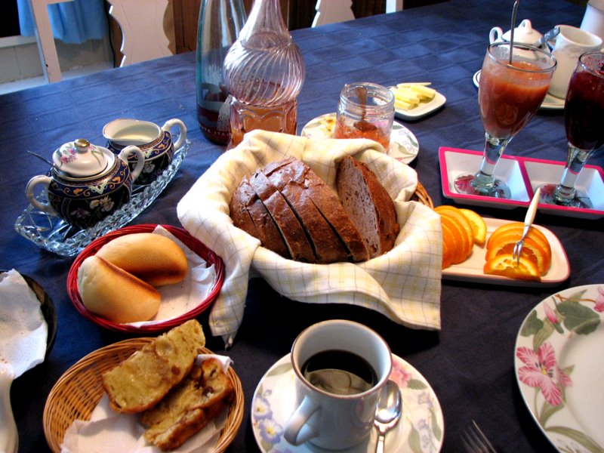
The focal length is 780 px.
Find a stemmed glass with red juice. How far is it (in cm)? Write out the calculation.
Position in the image: (506, 107)
Edges: (477, 195), (525, 45)
Apparent span = sqrt((525 - 477)^2 + (195 - 45)^2) = 157 px
Real span: about 19.6 cm
Distance from the camera = focal length * real span / apparent span = 780 * 19.6 / 157 = 97.4 cm
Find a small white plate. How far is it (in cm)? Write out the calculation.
Position in the image: (480, 254)
Edges: (442, 270), (568, 260)
Apparent span = sqrt((568 - 442)^2 + (270 - 260)^2) = 126 px
Real span: about 14.3 cm
Distance from the camera = focal length * real span / apparent span = 780 * 14.3 / 126 = 88.5 cm
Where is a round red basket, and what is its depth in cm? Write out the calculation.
Position in the image: (159, 325)
Edges: (67, 287), (223, 270)
Apparent span = sqrt((223 - 67)^2 + (287 - 270)^2) = 157 px
Real span: about 16.6 cm
Distance from the camera = focal length * real span / apparent span = 780 * 16.6 / 157 = 82.5 cm
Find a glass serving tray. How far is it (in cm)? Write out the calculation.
Position in the image: (79, 237)
Edges: (32, 241), (188, 151)
Apparent span = sqrt((188 - 32)^2 + (241 - 151)^2) = 180 px
Real span: about 21.3 cm
Distance from the camera = focal length * real span / apparent span = 780 * 21.3 / 180 = 92.3 cm
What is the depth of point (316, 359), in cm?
71.4
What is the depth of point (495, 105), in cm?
96.9
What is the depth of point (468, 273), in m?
0.88
